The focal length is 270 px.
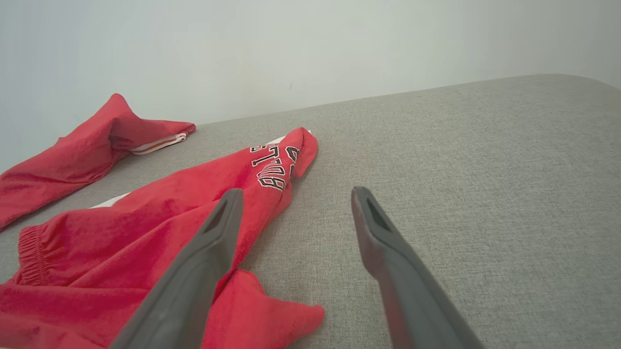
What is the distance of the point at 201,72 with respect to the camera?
0.627 metres

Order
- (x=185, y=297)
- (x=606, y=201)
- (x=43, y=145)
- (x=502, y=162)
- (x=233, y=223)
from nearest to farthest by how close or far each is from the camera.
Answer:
(x=185, y=297) < (x=233, y=223) < (x=606, y=201) < (x=502, y=162) < (x=43, y=145)

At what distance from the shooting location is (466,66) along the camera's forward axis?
0.561 m

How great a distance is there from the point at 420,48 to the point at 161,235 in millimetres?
572

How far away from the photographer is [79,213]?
22.5cm

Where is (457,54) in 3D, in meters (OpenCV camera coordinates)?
(0.294, -0.240, 0.551)

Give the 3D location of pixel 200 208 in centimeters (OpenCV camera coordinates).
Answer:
(-8.5, 2.6, 20.8)

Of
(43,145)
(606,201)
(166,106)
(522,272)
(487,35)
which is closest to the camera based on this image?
(522,272)

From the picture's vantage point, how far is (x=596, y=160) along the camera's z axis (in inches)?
8.59

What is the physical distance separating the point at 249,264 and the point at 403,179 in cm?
14.8

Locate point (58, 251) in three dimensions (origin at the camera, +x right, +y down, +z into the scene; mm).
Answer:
(-214, 66, 218)

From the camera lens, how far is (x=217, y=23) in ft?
1.870

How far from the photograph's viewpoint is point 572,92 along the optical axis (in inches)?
13.37

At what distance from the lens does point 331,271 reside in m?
0.180

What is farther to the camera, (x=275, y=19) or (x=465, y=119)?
(x=275, y=19)

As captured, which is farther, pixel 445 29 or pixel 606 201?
pixel 445 29

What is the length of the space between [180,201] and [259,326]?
5.69 inches

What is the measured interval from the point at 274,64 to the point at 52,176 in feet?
1.451

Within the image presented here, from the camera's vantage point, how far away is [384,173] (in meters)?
0.249

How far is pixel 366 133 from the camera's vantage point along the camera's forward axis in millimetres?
323

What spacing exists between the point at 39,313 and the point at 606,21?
883 millimetres

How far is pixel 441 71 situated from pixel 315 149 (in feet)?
1.393

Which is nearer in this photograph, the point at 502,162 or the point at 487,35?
the point at 502,162
